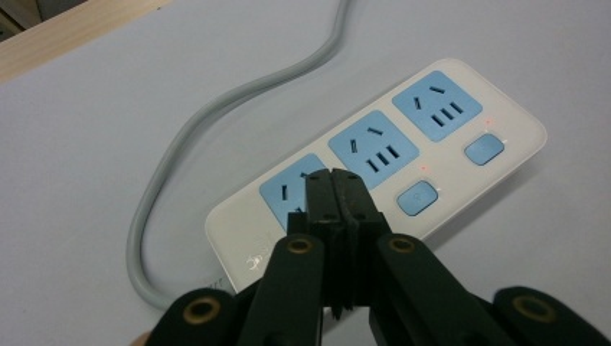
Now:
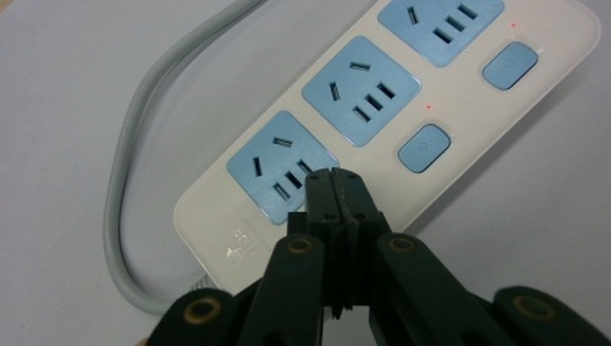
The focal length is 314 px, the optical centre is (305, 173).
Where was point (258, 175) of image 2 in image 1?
[284, 199]
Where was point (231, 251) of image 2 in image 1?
[251, 258]
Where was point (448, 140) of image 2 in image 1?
[436, 194]
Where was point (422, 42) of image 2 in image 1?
[423, 122]
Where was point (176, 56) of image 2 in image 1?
[225, 101]
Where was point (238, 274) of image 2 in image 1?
[254, 277]
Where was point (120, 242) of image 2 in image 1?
[141, 245]
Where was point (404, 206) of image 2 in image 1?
hidden
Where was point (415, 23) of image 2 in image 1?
[419, 109]
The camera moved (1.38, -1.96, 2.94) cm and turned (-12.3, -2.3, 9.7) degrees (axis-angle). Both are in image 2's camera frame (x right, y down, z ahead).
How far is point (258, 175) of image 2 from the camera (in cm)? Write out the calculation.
Same point in image 1: (284, 199)
Lens distortion: small
Corrected for the turn = (284, 199) rotated by (12.3, 2.3, -9.7) degrees = (296, 134)
Parallax in y = 134 - 175 = -41 px
Pixels from centre = 134 - 173 = -39 px
Depth = (focal length * move down - pixels from centre * move ahead) / parallax = (314 * (-1.96) - (-39) * 2.94) / (-41) = (-615.44 - (-114.66)) / (-41) = -500.78 / (-41) = 12.2 cm
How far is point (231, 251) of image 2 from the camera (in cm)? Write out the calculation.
Same point in image 1: (251, 258)
Lens distortion: small
Corrected for the turn = (251, 258) rotated by (12.3, 2.3, -9.7) degrees = (274, 195)
Parallax in y = 195 - 251 = -56 px
Pixels from centre = 195 - 173 = 22 px
Depth = (focal length * move down - pixels from centre * move ahead) / parallax = (314 * (-1.96) - 22 * 2.94) / (-56) = (-615.44 - 64.68) / (-56) = -680.12 / (-56) = 12.1 cm
